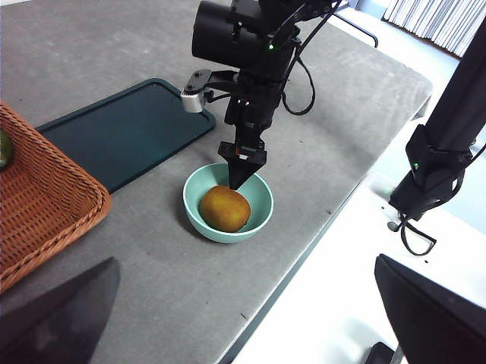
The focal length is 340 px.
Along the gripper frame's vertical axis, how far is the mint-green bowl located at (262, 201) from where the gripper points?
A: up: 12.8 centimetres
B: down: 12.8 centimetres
B: down: 12.8 centimetres

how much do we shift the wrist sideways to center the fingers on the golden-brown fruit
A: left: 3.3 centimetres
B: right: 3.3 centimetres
A: left: 3.3 centimetres

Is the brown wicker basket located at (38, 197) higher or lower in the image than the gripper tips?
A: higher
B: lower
A: higher

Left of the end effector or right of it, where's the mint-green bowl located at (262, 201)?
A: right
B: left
A: right

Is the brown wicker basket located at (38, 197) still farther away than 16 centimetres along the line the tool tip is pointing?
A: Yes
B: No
A: Yes

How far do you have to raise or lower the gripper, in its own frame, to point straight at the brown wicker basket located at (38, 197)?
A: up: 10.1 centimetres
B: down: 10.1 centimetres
B: down: 10.1 centimetres

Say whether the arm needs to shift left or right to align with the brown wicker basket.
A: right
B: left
B: left

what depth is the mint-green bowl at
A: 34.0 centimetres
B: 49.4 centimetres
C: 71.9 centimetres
B: 49.4 centimetres

